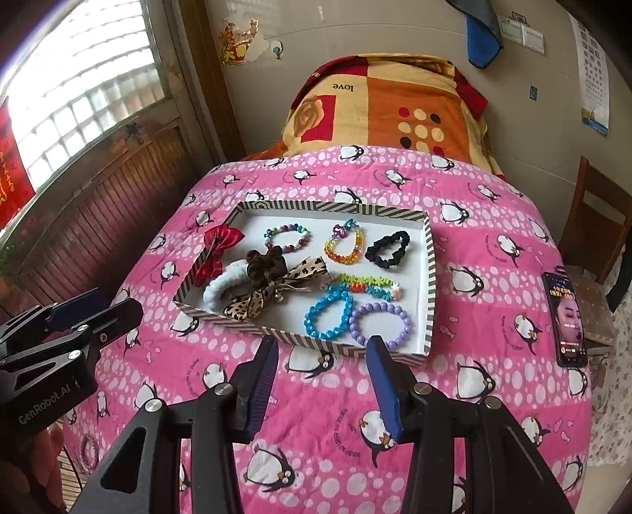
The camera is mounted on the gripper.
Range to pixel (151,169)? 20.3 inches
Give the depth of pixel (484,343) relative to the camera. 9.3 inches
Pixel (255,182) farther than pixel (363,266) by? 6.9 inches
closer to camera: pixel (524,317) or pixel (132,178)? Pixel (524,317)
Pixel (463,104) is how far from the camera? 16.9 inches
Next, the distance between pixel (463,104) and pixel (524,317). 21.9 inches
